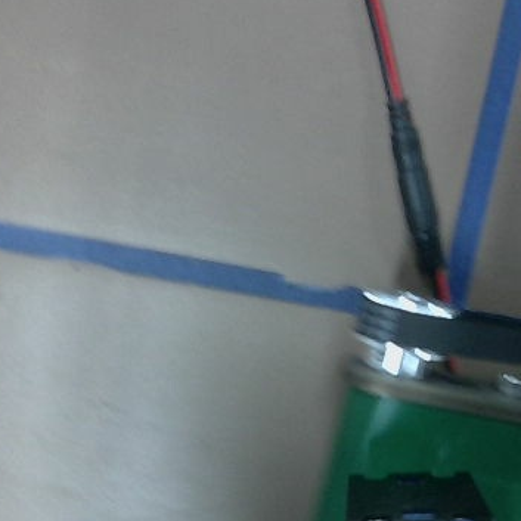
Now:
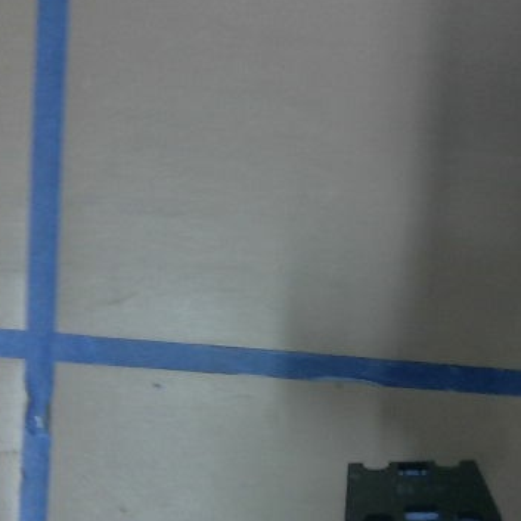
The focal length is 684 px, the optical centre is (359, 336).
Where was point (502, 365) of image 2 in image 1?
[249, 264]
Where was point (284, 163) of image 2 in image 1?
[20, 26]
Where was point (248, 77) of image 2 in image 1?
out of view
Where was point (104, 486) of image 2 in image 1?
out of view
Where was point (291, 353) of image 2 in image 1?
[24, 230]
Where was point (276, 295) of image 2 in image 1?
[10, 168]
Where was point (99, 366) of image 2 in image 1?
out of view
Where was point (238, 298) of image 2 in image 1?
out of view
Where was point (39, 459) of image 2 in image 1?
out of view
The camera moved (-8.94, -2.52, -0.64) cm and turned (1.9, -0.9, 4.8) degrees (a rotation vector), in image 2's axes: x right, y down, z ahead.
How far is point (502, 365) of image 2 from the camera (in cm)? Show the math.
In image 1: (249, 264)
Lens distortion: small
With the camera's turn undone = (249, 264) rotated by (-1.9, 0.9, -4.8) degrees = (256, 296)
Parallax in x = 256 - 502 = -246 px
Pixels from centre = 256 - 359 = -103 px
Depth = (focal length · move right - pixels from centre · move ahead) / parallax = (684 · (-8.94) - (-103) · (-0.64)) / (-246) = (-6114.96 - 65.92) / (-246) = -6180.88 / (-246) = 25.1 cm
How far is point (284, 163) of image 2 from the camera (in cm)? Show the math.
In image 1: (20, 26)
Lens distortion: small
With the camera's turn undone = (20, 26) rotated by (-1.9, 0.9, -4.8) degrees = (15, 83)
Parallax in x = 15 - 284 = -269 px
Pixels from centre = 15 - 359 = -344 px
Depth = (focal length · move right - pixels from centre · move ahead) / parallax = (684 · (-8.94) - (-344) · (-0.64)) / (-269) = (-6114.96 - 220.16) / (-269) = -6335.12 / (-269) = 23.6 cm
